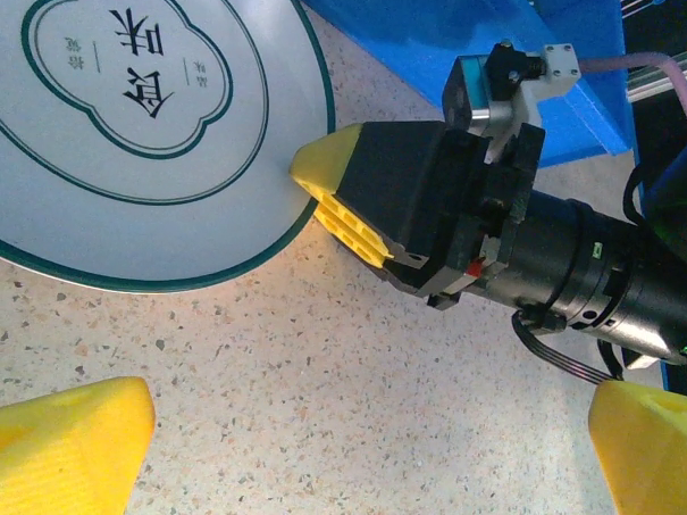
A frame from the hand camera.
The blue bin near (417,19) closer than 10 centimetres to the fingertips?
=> nope
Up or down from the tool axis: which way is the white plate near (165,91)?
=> up
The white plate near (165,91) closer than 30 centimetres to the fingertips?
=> yep
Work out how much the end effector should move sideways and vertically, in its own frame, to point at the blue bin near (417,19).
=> right 2.6 centimetres and up 7.1 centimetres
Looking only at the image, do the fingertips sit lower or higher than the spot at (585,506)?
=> higher
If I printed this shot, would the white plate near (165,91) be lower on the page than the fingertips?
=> nope
